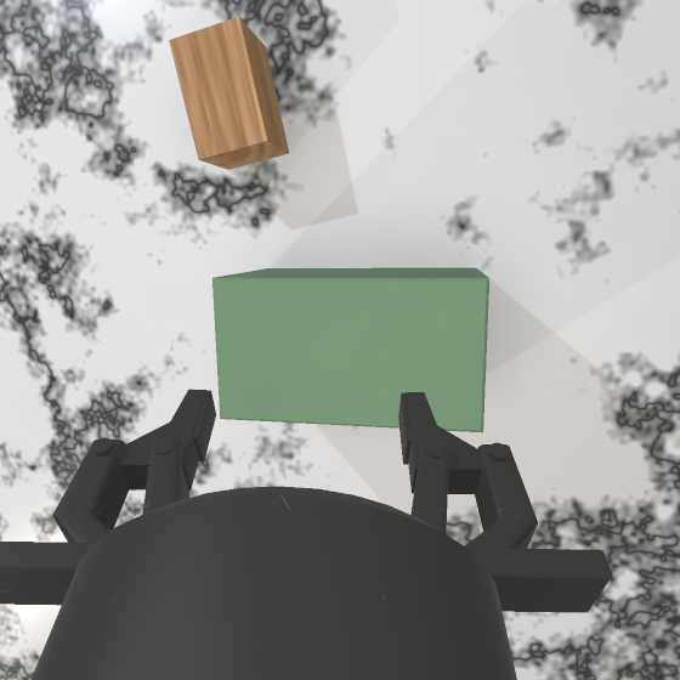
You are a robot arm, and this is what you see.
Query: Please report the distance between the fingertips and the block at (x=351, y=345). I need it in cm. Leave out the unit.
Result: 5.0
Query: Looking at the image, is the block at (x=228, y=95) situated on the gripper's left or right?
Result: left
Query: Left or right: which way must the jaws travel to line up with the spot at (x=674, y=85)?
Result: right
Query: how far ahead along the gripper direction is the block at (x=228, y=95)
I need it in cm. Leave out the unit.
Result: 13.1
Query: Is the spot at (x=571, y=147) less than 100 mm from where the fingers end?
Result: No
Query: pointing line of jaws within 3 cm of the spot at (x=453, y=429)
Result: No
